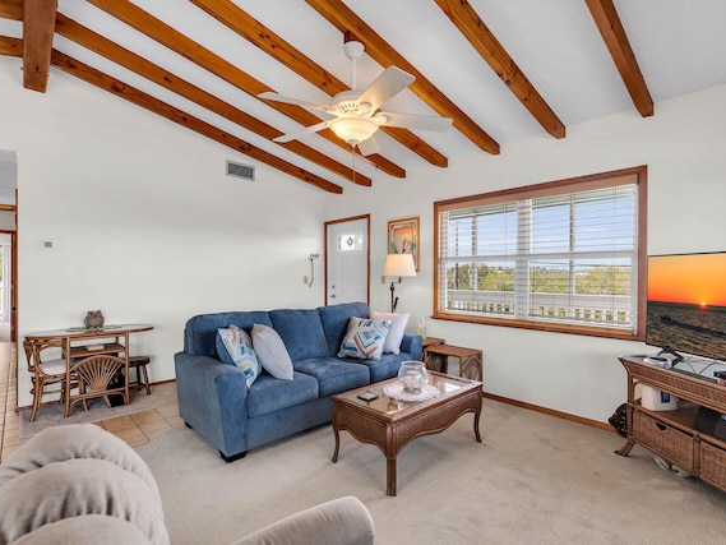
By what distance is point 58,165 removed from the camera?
3718 mm

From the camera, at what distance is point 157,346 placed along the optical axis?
4.34 m

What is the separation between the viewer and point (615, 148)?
315 cm

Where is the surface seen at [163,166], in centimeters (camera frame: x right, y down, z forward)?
(-234, -124, 439)

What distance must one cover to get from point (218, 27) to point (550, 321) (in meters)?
3.76

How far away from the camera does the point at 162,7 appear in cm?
268

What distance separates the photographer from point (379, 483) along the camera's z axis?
7.57ft

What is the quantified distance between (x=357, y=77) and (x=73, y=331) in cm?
350

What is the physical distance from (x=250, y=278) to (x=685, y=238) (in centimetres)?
460

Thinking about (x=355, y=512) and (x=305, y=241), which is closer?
(x=355, y=512)

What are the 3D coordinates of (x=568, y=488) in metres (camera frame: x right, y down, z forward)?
(1.23, 1.29, 2.28)

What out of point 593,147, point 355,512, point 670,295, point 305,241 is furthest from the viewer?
point 305,241

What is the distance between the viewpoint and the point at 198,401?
2754 millimetres

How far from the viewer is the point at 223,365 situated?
2670mm

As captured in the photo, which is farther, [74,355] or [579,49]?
[74,355]

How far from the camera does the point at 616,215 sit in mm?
3238

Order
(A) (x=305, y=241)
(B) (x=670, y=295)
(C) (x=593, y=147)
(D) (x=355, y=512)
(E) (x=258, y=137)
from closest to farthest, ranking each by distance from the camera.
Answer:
1. (D) (x=355, y=512)
2. (B) (x=670, y=295)
3. (C) (x=593, y=147)
4. (E) (x=258, y=137)
5. (A) (x=305, y=241)

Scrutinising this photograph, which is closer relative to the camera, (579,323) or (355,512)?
(355,512)

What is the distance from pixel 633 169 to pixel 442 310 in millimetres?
2258

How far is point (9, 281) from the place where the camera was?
8.45 meters

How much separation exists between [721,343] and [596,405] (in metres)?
1.23

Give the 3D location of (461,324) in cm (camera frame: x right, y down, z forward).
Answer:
(108, 58, 420)

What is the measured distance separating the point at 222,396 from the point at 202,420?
44cm
